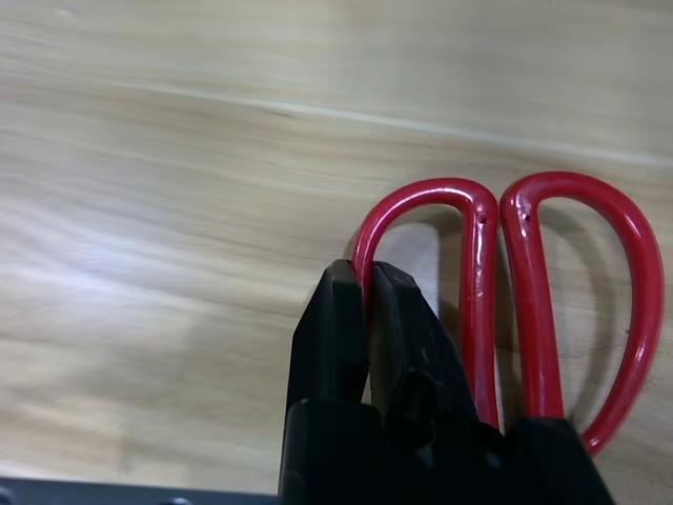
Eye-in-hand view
Q1. Say whether pixel <527, 310> sits closer to the lens than pixel <210, 264> does.
[a] No
[b] Yes
A1. b

Q2. Determine whether pixel <562, 219> is located at a distance greater than 27 cm from the camera.
[a] No
[b] Yes
A2. a

Q3. Camera-to-pixel <155, 275> range?
[a] 30 cm
[b] 14 cm
A3. b

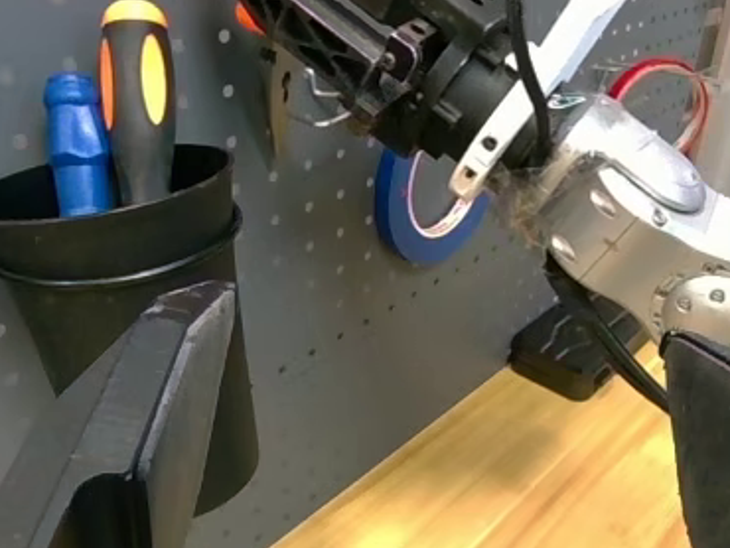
Q4. Say whether pixel <496, 32> sits closer to the lens than pixel <344, 223> does.
[a] Yes
[b] No
A4. a

Q5. Determine whether pixel <511, 509> is located at a distance greater than 20 cm from the camera.
[a] No
[b] Yes
A5. b

Q6. Camera-to-pixel <642, 444> range?
[a] 59 cm
[b] 36 cm
A6. a

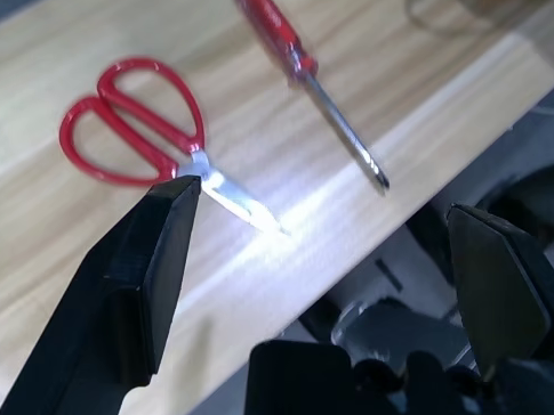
Q7. Say whether pixel <348, 65> sits closer to the lens than pixel <472, 226> does.
[a] No
[b] Yes
A7. a

Q8. Determine whether pixel <161, 143> is located at a distance greater than 15 cm from the camera.
[a] No
[b] Yes
A8. b

Q9. Camera-to-pixel <61, 269> range?
[a] 18 cm
[b] 29 cm
A9. b

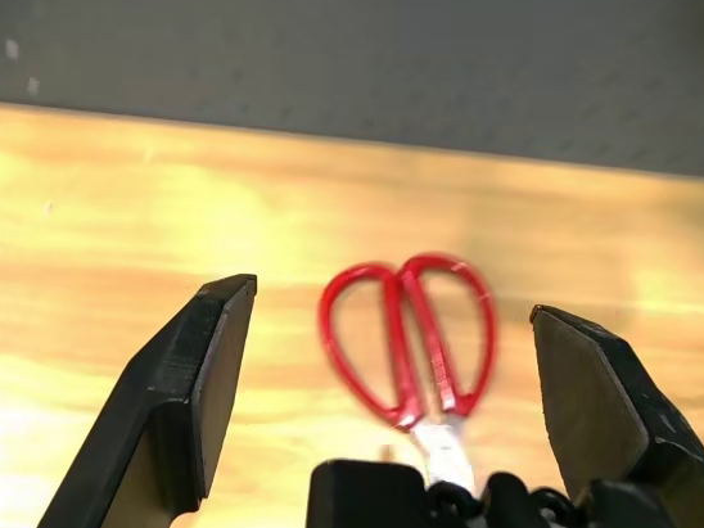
Q10. Say whether pixel <50, 8> sits closer to the lens than pixel <386, 171> does.
[a] Yes
[b] No
A10. a

Q11. Determine whether pixel <387, 488> is located at a distance greater than 10 cm from the camera.
[a] Yes
[b] No
A11. b

Q12. Camera-to-pixel <85, 27> range?
[a] 13 cm
[b] 24 cm
[c] 7 cm
[d] 4 cm
A12. b

